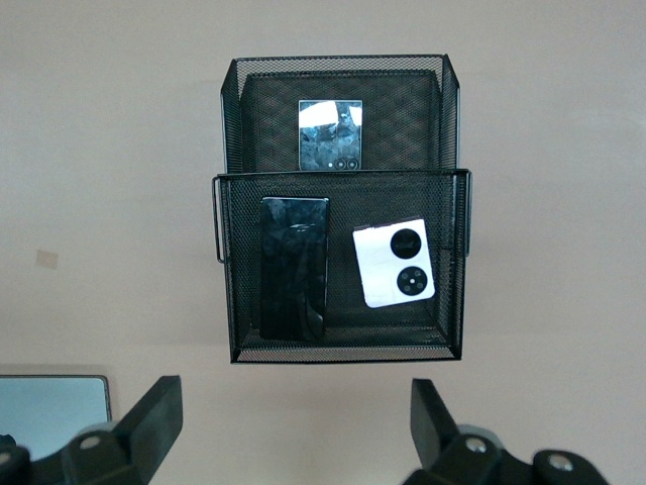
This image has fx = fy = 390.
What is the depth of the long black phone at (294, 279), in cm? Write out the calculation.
Real span: about 15.2 cm
Endpoints: (294, 198), (294, 340)
Span in pixels = 340 - 198 = 142 px
Distance from the camera = focal length * real span / span in pixels = 390 * 15.2 / 142 = 41.7 cm
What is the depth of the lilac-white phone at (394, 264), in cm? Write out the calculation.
Real span: about 8.4 cm
Endpoints: (388, 225), (401, 303)
Span in pixels = sqrt((401 - 388)^2 + (303 - 225)^2) = 79 px
Distance from the camera = focal length * real span / span in pixels = 390 * 8.4 / 79 = 41.5 cm
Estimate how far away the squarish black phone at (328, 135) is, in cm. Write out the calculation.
Real span: about 8.2 cm
Endpoints: (299, 135), (360, 135)
Span in pixels = 360 - 299 = 61 px
Distance from the camera = focal length * real span / span in pixels = 390 * 8.2 / 61 = 52.4 cm
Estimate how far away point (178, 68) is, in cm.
51.3
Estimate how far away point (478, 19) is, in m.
0.501
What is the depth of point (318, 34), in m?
0.506
